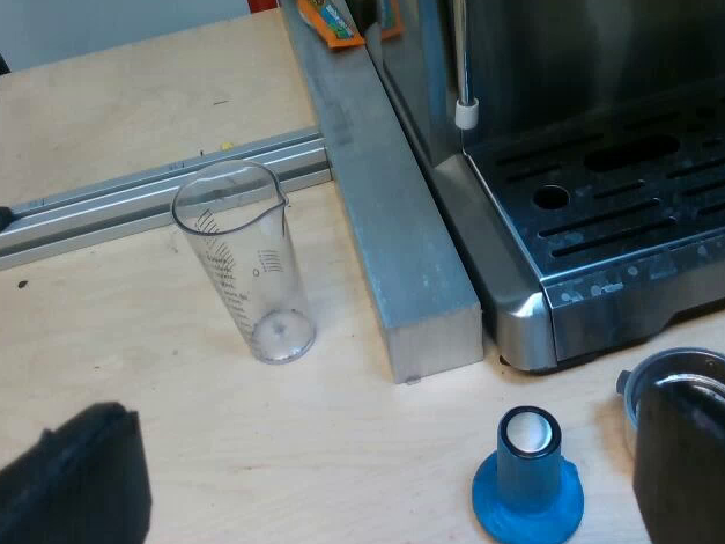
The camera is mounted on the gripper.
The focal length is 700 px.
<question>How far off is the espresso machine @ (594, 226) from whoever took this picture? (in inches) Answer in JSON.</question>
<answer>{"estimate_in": 14.4}</answer>
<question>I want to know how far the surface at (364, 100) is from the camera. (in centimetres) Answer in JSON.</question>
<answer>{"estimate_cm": 48.2}</answer>
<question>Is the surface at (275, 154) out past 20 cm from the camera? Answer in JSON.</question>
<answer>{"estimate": true}</answer>
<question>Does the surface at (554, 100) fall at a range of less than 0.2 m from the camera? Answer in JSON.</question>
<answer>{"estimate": false}</answer>
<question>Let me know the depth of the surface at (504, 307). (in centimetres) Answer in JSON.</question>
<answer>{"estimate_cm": 34.6}</answer>
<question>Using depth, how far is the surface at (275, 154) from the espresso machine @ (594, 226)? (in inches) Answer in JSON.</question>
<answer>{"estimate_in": 9.1}</answer>
